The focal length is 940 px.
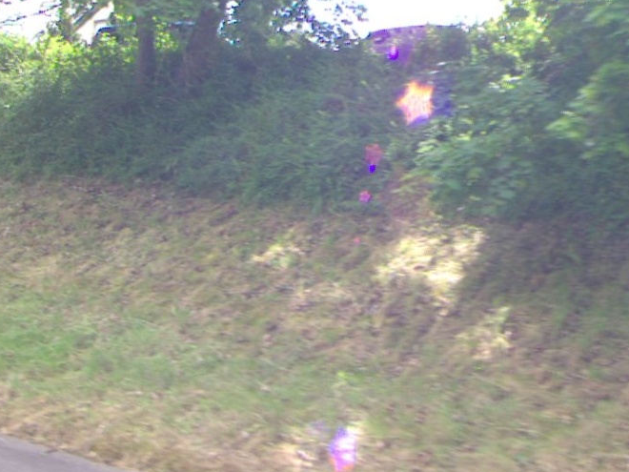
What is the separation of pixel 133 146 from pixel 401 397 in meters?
8.01

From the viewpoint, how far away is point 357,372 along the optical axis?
7738 millimetres

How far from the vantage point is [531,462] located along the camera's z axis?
6.04 meters

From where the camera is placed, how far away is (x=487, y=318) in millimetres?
8356

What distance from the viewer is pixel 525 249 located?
9.61 meters

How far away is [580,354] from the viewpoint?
7596mm

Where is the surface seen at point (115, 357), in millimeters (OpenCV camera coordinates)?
(-1757, 1036, 8325)

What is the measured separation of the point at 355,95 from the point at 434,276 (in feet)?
15.4

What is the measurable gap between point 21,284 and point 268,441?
500 centimetres

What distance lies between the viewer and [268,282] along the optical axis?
970 centimetres

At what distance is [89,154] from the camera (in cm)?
1408

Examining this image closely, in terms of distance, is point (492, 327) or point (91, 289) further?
point (91, 289)

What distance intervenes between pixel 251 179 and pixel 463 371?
17.1 feet

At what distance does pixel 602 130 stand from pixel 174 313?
4397 millimetres

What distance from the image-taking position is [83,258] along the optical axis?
1108 centimetres

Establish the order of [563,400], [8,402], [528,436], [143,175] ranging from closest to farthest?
[528,436], [563,400], [8,402], [143,175]

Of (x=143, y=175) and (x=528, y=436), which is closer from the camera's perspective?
(x=528, y=436)

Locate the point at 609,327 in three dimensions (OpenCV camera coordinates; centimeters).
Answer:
(252, 75, 792)

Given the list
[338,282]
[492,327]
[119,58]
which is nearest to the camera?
[492,327]

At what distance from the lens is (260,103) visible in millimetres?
13209

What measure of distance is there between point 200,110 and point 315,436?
8188mm

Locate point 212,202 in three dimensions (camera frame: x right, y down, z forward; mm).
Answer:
(-1312, -406, 12252)

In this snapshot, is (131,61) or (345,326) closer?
(345,326)
